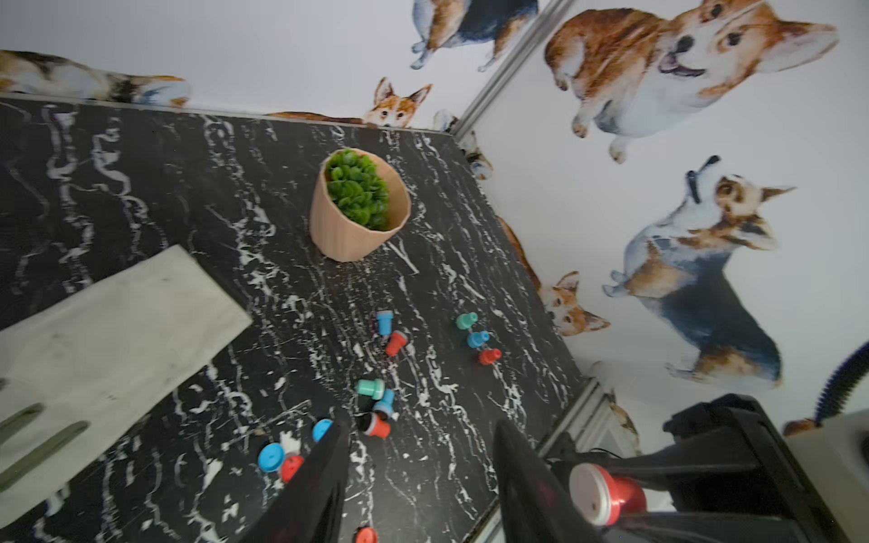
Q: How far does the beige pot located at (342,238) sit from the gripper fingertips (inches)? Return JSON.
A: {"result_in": 14.2}
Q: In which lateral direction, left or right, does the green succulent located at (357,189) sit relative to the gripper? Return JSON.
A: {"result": "left"}
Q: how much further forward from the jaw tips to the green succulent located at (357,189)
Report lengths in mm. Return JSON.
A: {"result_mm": 353}
